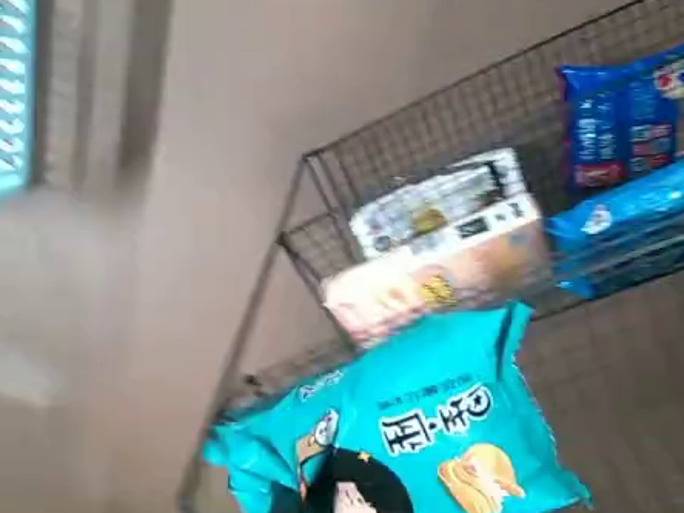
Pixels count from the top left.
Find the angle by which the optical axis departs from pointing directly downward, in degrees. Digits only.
16
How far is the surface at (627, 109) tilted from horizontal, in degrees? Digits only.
11
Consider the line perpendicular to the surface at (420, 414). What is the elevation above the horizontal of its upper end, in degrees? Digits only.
61
